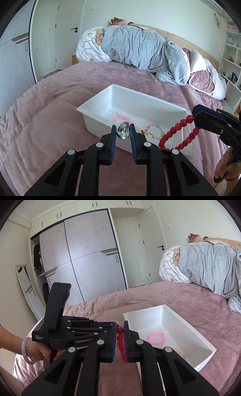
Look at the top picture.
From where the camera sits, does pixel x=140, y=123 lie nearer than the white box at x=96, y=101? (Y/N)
N.
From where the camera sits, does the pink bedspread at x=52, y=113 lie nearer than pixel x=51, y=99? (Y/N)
Y.
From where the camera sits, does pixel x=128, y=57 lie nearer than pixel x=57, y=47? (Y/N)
Y.
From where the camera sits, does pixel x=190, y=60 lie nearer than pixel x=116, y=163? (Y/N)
N.
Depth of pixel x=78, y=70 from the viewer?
54.9 cm.
